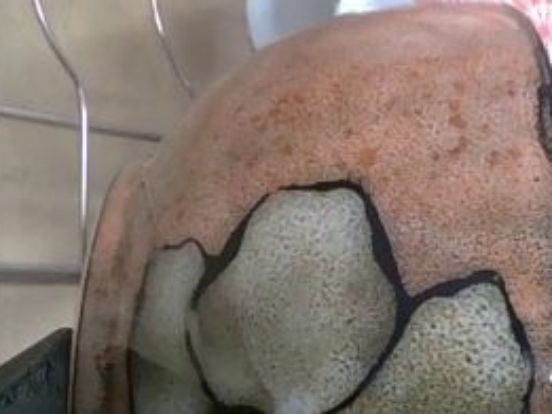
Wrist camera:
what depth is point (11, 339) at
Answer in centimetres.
26.2 cm
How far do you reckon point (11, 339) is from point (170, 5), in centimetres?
12.2 cm
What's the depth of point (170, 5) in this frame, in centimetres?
31.1 cm
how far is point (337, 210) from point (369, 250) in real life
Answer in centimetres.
0.6 cm
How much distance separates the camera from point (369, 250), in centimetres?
10.7 cm
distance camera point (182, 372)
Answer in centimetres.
11.7 cm
